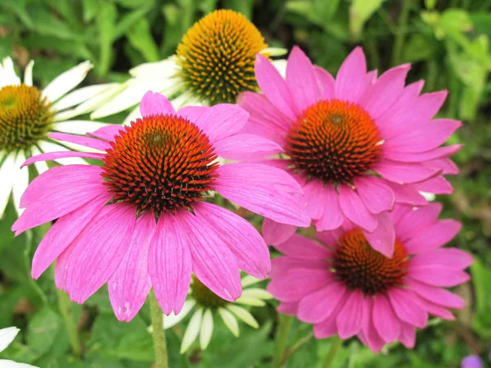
the pink coneflower at 164,195 depth estimate = 254 mm
the pink petal at 133,272 depth estimate = 236 mm
the flower disc florets at 160,164 depth estimate = 254 mm
the surface at 288,140 depth estimate = 312 mm
the surface at 304,246 depth estimate = 322 mm
the surface at 301,127 depth estimate = 309 mm
camera range to the surface at 289,164 = 305 mm
